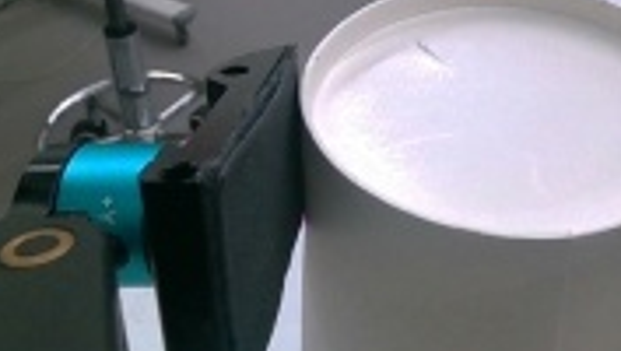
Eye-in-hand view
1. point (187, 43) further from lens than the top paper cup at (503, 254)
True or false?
True
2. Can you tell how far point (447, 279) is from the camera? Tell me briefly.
7.7 cm from the camera.
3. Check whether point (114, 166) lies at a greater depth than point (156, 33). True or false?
False
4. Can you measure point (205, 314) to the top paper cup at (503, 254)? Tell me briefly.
Somewhere around 2.9 cm.
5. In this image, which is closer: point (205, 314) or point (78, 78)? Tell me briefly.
Point (205, 314), I think.
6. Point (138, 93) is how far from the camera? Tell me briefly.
Estimated at 129.6 cm.
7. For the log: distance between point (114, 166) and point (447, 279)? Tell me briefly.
That's roughly 3.7 cm.
